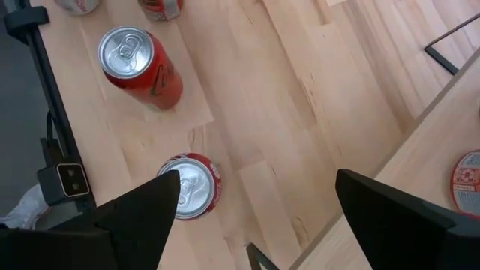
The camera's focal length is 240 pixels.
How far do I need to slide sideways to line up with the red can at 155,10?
12.8 centimeters to the left
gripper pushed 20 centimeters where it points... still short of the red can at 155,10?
yes
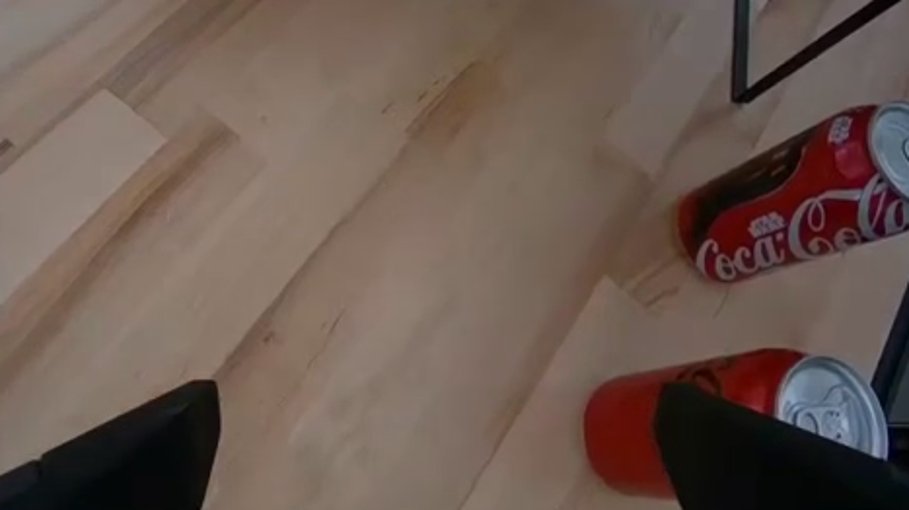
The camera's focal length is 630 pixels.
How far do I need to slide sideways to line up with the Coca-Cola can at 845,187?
20.3 centimeters to the right
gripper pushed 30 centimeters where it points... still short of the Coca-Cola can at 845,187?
no
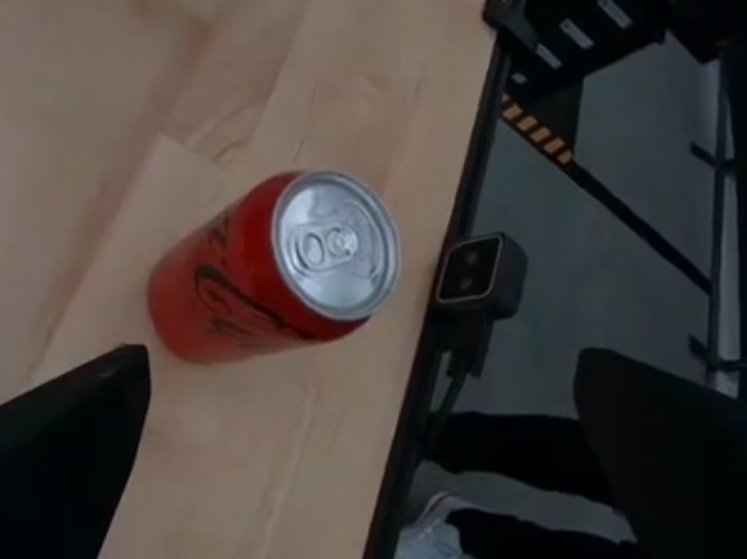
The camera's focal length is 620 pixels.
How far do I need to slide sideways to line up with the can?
2.2 centimeters to the left
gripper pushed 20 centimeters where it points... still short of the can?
no
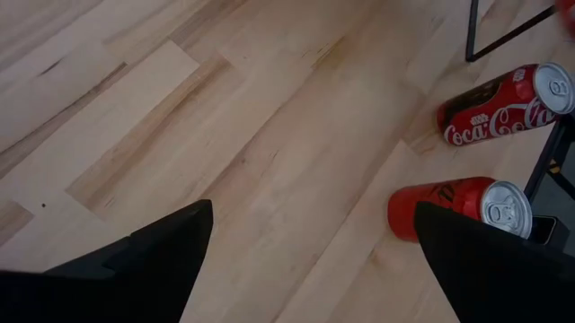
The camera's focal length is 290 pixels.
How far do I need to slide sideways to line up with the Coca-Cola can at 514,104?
21.3 centimeters to the right
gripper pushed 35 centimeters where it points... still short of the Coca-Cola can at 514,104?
no
